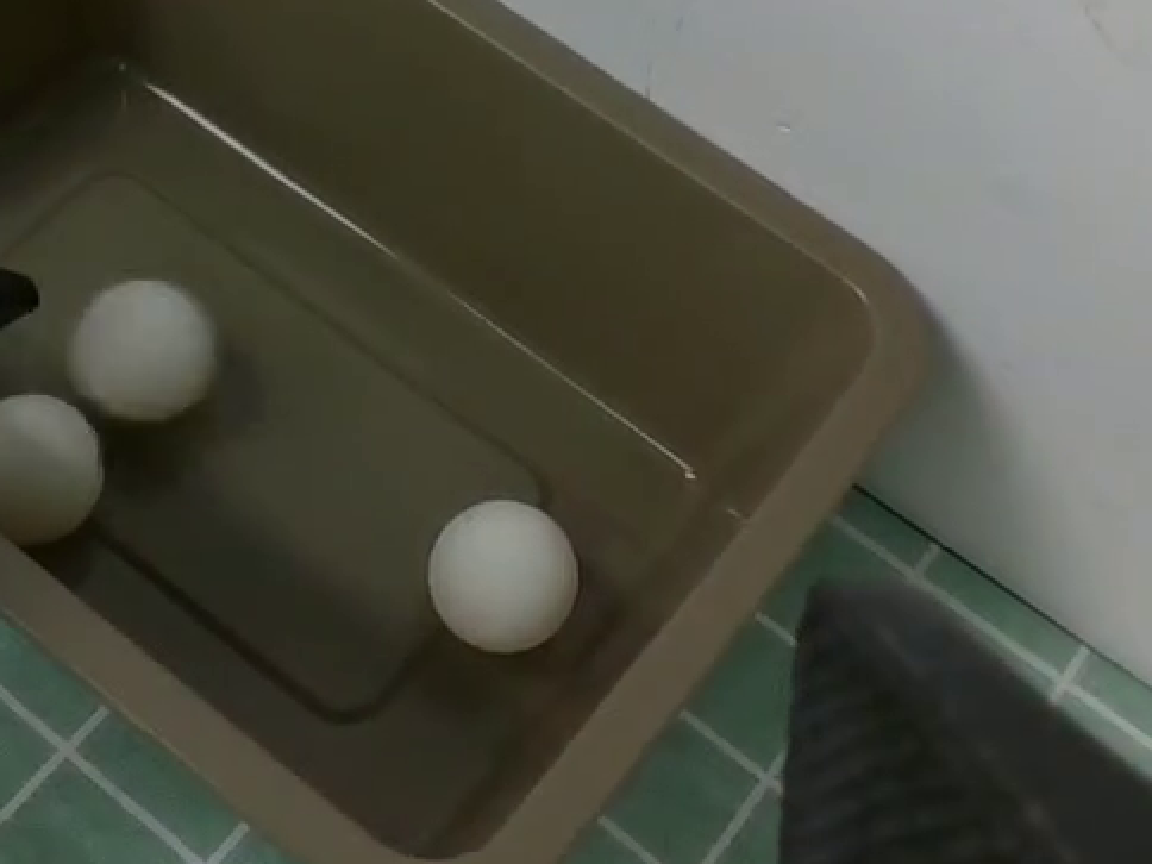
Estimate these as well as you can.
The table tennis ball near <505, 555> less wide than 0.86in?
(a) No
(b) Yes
a
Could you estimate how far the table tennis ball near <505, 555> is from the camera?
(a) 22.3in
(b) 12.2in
a
